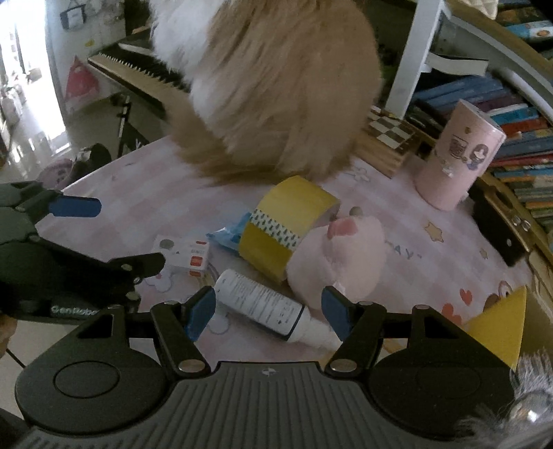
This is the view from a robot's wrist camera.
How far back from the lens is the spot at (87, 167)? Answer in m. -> It's 1.029 m away.
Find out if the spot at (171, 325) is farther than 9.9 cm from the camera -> no
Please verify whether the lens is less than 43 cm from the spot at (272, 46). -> yes
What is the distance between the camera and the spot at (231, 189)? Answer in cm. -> I'd say 30.6 cm.
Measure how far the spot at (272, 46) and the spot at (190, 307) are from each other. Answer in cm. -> They're about 24.6 cm apart.
